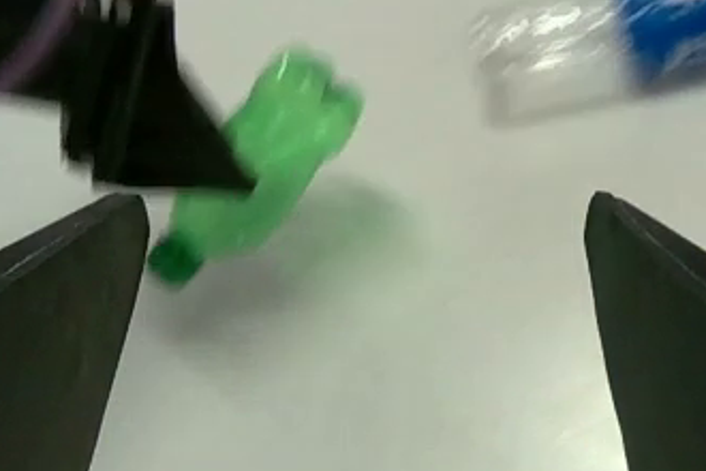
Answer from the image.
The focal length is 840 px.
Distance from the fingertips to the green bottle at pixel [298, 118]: 327mm.
